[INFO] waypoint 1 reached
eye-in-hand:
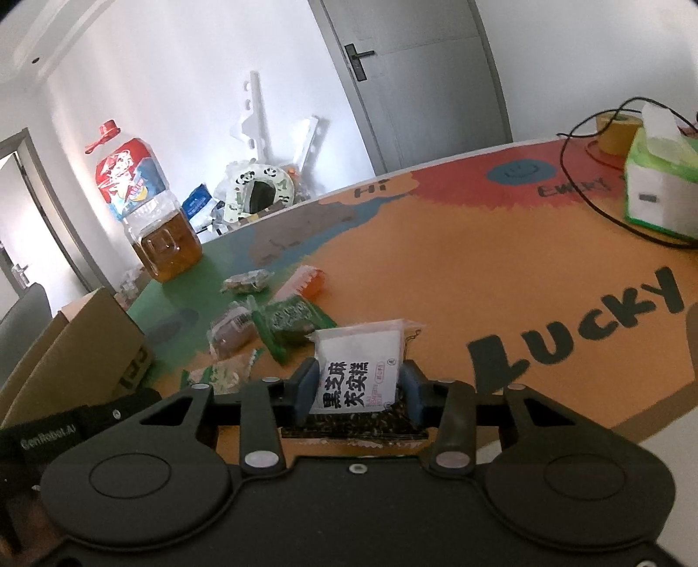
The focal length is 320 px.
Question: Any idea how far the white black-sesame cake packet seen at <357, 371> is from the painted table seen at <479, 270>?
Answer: 6.1 in

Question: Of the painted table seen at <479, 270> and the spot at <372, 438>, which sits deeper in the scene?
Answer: the painted table seen at <479, 270>

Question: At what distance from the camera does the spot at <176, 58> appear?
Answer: 54.0 in

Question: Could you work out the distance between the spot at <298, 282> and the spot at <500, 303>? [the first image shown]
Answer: 6.4 in

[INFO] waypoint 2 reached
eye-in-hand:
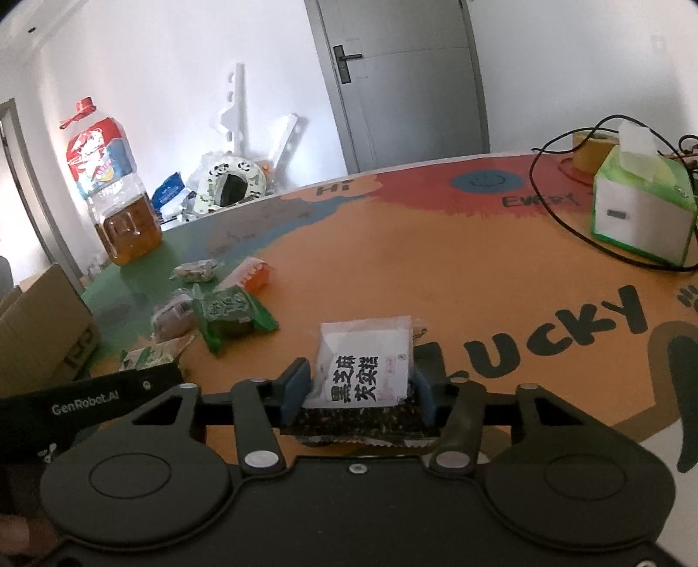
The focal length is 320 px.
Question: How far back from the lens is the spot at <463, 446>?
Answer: 2.4 in

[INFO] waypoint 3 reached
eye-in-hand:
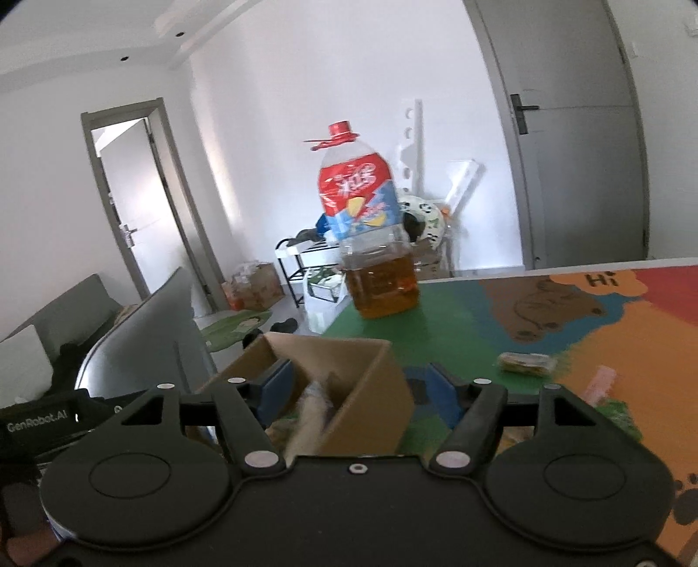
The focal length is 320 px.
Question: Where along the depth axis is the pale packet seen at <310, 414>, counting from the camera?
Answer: 10.4 in

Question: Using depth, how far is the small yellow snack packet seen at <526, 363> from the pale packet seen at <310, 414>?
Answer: 8.6 in

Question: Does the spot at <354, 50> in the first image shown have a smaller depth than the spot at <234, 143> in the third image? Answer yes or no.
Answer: yes

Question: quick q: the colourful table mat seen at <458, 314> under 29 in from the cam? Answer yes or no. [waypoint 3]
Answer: yes

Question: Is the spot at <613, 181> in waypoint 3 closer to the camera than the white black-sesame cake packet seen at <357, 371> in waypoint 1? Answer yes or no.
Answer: no

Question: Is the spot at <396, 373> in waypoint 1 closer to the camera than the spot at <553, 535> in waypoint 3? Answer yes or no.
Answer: no

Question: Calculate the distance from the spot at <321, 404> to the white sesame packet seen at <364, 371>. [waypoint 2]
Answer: 0.9 in

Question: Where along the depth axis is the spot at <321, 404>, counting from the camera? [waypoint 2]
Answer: 4.7 in

